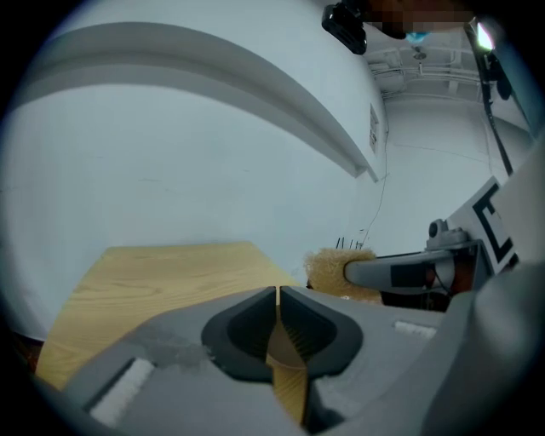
[request] Which one is more distant from the lens: the point at (x=200, y=183) or the point at (x=281, y=291)?
[reply] The more distant is the point at (x=200, y=183).
[request] I'm trying to tell which is farther from the camera, the point at (x=280, y=192) or the point at (x=197, y=196).
[reply] Looks like the point at (x=280, y=192).
[request] I want to know how far the point at (x=374, y=219) is from the point at (x=197, y=196).
[reply] Around 1982 millimeters.
